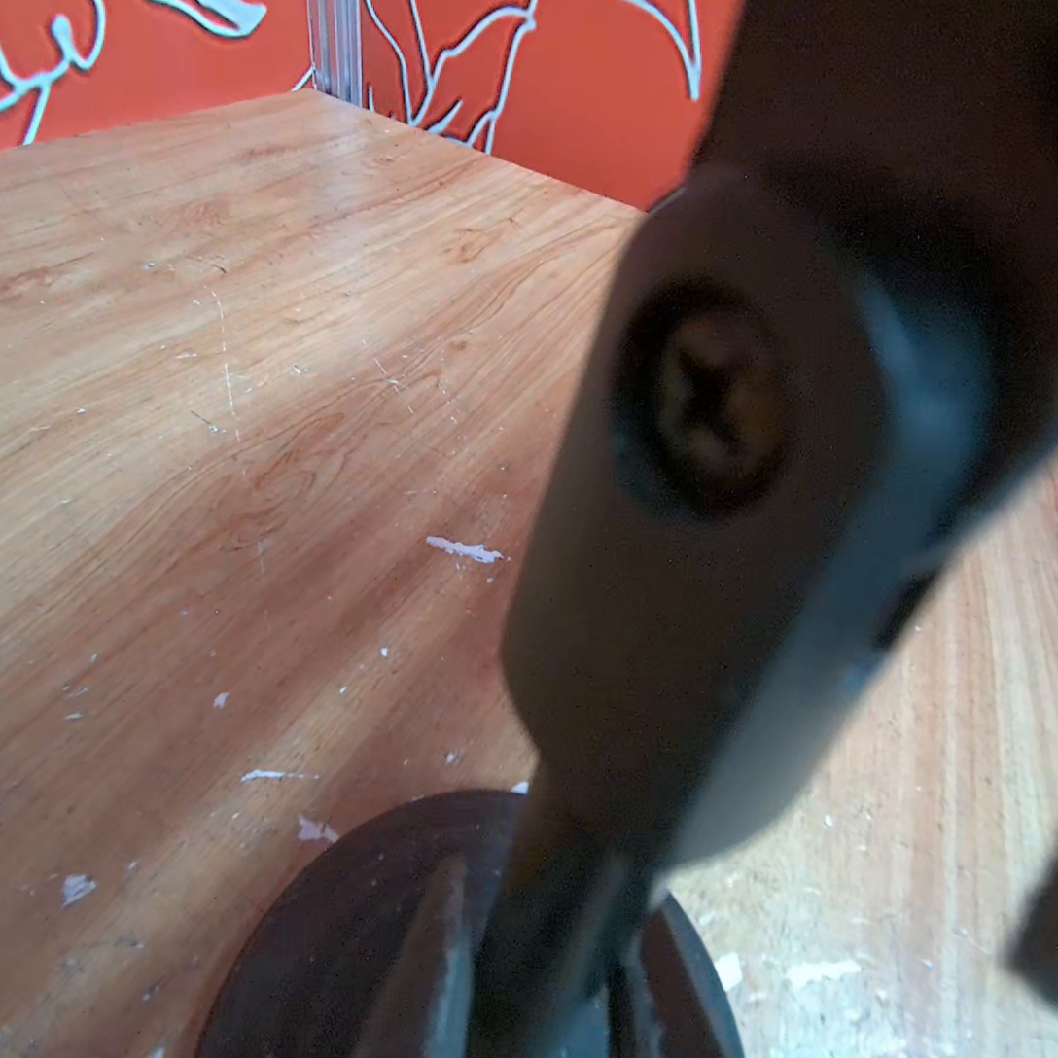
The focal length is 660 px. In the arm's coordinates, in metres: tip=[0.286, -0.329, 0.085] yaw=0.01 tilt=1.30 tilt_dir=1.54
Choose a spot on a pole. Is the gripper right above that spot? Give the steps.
Pole: pixel (414, 1031)
Going straight down, the gripper lands at: (495, 1030)
Error right in the image: about -0.015 m
Error up in the image: about -0.022 m
Image right, in the arm's axes = (cos(yaw), sin(yaw)) = (cos(0.01), sin(0.01)) = (1.000, 0.010)
Image up, in the arm's axes = (-sin(yaw), cos(yaw)) = (-0.010, 1.000)
Move = error right * image right + error up * image up = -0.015 * (1.000, 0.010) + (-0.022) * (-0.010, 1.000) = (-0.015, -0.022) m
Target = tip + move = (0.286, -0.329) + (-0.015, -0.022) = (0.271, -0.351) m
Length of the move = sqrt((-0.015)^2 + (-0.022)^2) = 0.027 m
Lined up (within 0.02 m)? 0.027 >= 0.02, so no
